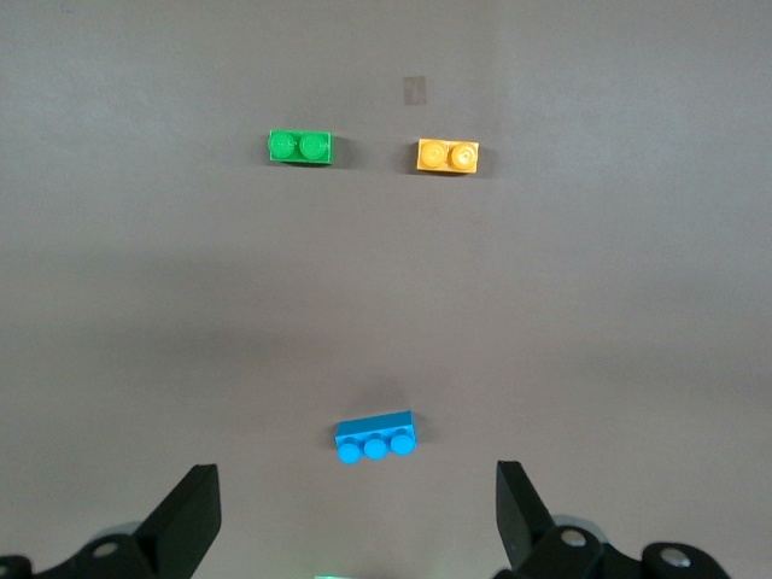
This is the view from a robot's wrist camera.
> what sideways move puts the gripper in line with the green brick at (291, 145)?
Options: right: 89 mm | left: 89 mm
left: 89 mm
> How far ahead of your fingertips is the block at (370, 437), counting only the way the gripper faces?
Options: 722 mm | 383 mm
383 mm
> How much more must the gripper move forward for its fingers to be level with the green brick at (291, 145)?
Options: 45 mm | 321 mm | 86 mm | 166 mm
321 mm
